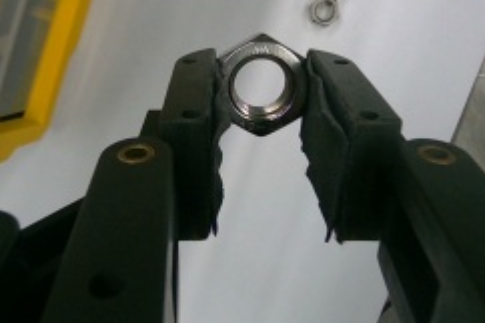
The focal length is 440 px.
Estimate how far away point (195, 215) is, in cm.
8.9
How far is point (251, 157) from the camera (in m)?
0.35
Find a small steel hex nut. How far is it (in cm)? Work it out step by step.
Location: (265, 119)
Opposite edges: (258, 35), (270, 130)
Size in pixels = √((270 - 258)² + (130 - 35)²) = 96 px
Physical size ≈ 2.4 cm
Depth = focal length · physical size / size in pixels = 440 · 2.4 / 96 = 11.0 cm
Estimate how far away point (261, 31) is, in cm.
34.5
